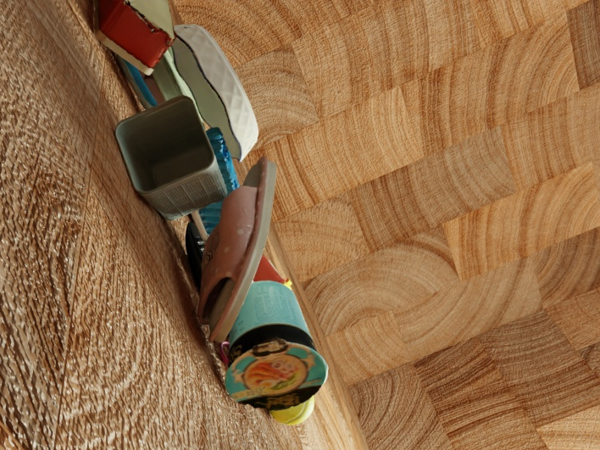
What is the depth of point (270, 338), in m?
0.817
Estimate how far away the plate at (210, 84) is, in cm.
108.2
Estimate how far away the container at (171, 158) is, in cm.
85.3
